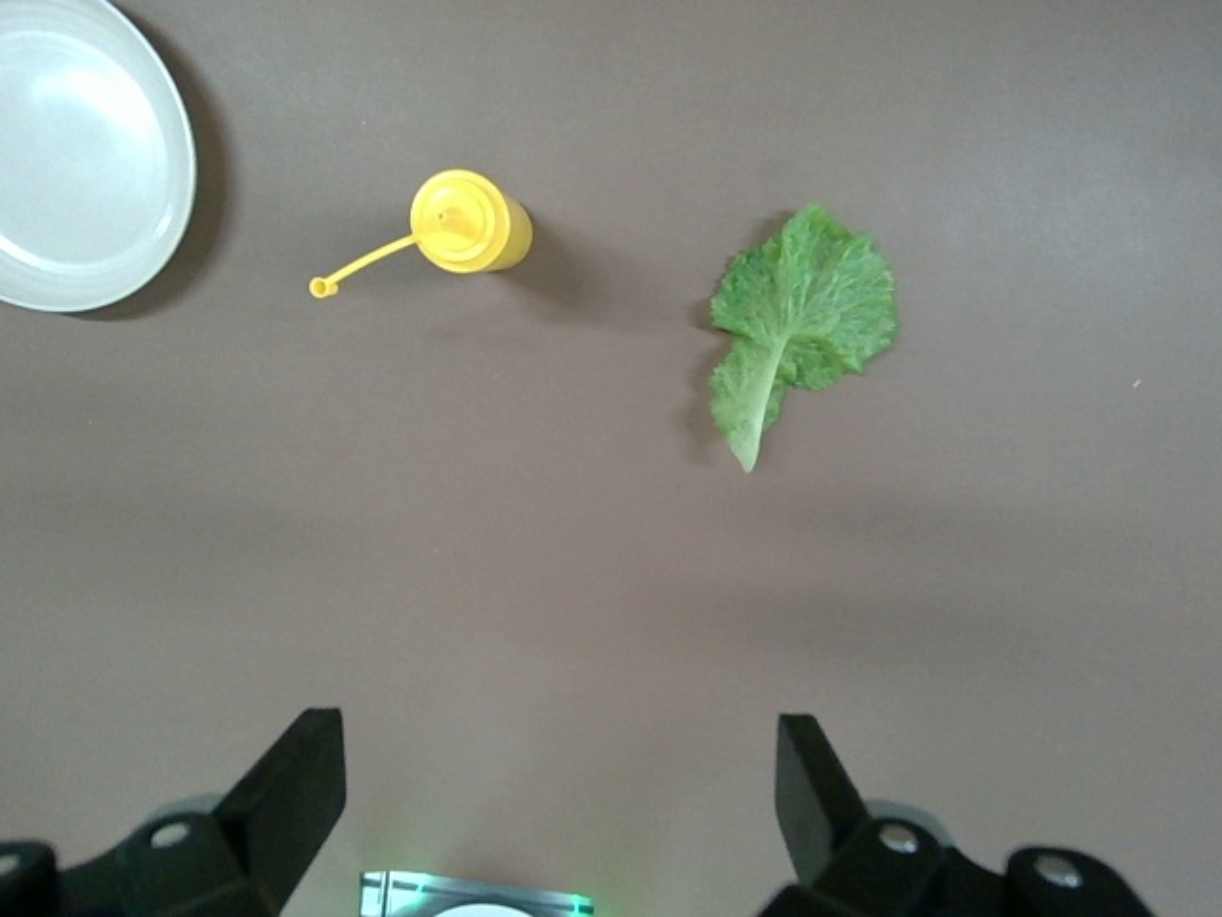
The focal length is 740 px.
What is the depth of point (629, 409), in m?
0.522
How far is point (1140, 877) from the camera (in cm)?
62.6
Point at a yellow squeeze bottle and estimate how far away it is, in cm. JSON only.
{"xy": [466, 218], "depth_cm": 34.3}
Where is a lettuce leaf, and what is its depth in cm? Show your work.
Position in the image: (802, 325)
Edge pixels: (711, 393), (874, 246)
Size in pixels = sqrt((874 - 711)^2 + (393 - 246)^2) = 219 px
Actual size ≈ 14.5 cm
Distance from the camera = focal length * actual size / size in pixels = 740 * 14.5 / 219 = 49.0 cm
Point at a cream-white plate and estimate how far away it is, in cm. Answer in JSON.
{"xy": [77, 153], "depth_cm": 46.8}
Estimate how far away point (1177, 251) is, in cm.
49.7
